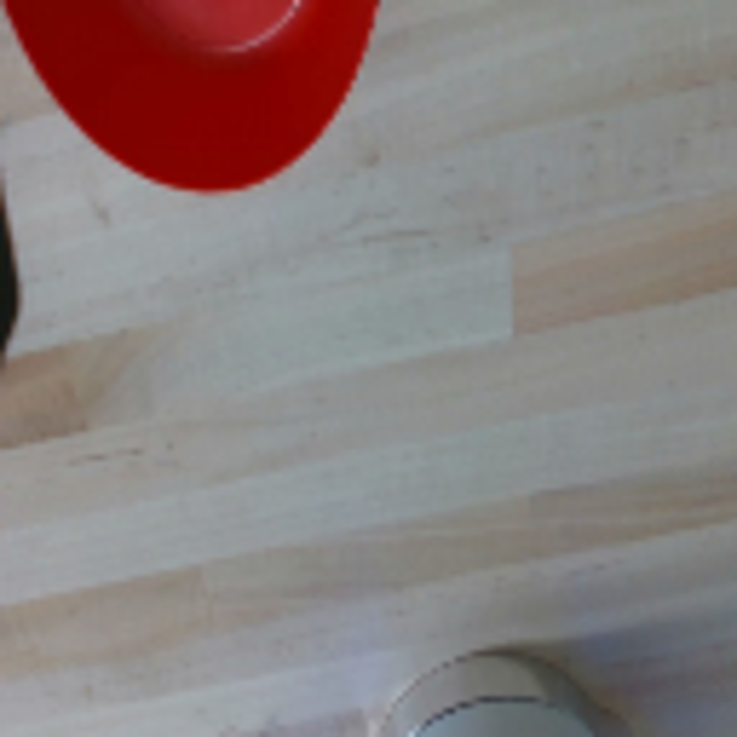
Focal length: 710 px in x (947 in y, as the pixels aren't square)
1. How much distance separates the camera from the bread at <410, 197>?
Not in view
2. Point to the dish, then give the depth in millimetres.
<210, 83>, 245mm
